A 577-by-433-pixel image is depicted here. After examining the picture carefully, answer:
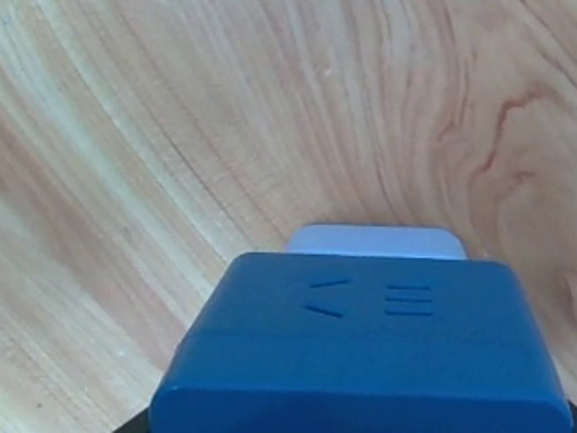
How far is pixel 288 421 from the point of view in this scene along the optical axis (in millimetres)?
107

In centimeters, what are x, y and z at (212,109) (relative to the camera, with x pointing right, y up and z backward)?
(-1.6, 2.4, -18.7)

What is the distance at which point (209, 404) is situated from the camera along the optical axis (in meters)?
0.11

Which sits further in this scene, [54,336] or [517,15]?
[54,336]

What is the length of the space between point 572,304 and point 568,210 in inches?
0.94

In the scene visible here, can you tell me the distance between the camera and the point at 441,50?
0.18 m

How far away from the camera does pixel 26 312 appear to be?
0.21 metres

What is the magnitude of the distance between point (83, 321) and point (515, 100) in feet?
0.39

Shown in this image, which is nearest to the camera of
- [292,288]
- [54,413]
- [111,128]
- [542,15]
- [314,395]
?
[314,395]

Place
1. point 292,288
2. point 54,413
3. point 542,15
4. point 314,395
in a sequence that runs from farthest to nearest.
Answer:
point 54,413
point 542,15
point 292,288
point 314,395

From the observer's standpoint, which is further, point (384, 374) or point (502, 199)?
point (502, 199)

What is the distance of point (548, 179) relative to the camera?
0.18 m

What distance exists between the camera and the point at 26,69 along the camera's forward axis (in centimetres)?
19.1

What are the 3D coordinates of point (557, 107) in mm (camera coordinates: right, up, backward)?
(60, 24, -175)

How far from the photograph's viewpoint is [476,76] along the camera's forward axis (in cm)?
17.6

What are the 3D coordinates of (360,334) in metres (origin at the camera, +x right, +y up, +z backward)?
(0.011, -0.018, -0.121)

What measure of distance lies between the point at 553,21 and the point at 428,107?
0.107 ft

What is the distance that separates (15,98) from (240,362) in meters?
0.11

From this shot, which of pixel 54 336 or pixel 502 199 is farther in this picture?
pixel 54 336

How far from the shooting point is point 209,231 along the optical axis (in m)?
0.20

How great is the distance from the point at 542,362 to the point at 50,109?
12.8 cm

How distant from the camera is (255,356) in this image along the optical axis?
0.12 metres

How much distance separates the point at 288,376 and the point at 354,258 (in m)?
0.05
